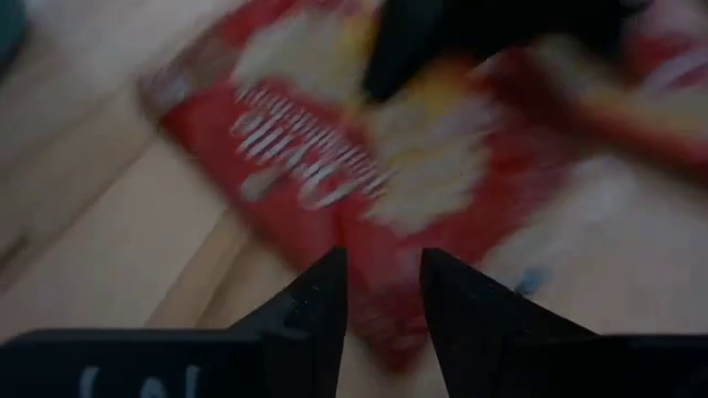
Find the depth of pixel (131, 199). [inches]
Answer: The camera is 5.1 inches from pixel (131, 199).
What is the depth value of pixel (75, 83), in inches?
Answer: Looks like 5.9 inches.
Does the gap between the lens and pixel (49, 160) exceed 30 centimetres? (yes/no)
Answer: no
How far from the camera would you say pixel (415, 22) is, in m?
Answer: It's about 0.131 metres away.
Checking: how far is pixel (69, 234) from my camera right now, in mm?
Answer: About 118 millimetres from the camera.
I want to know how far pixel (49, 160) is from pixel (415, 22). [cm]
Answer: It's about 14.4 centimetres.
